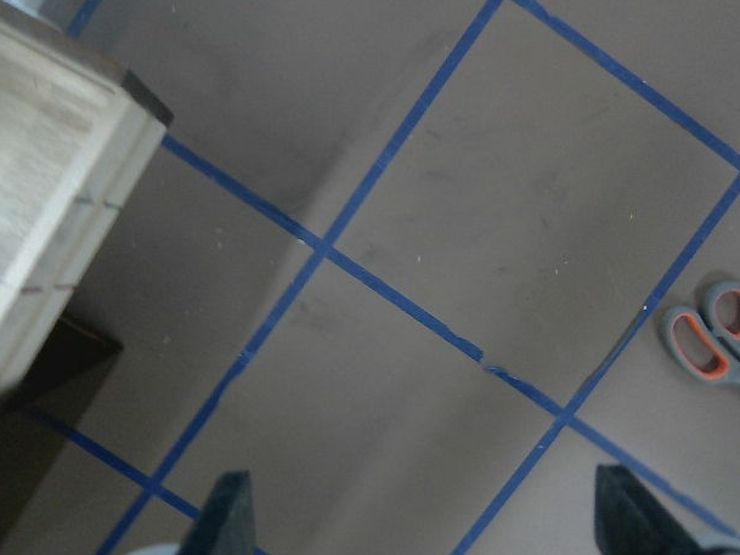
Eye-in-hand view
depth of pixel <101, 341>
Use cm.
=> 43.7 centimetres
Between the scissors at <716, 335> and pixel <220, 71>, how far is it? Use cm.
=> 43.3 centimetres
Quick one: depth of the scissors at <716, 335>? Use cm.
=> 44.0 centimetres
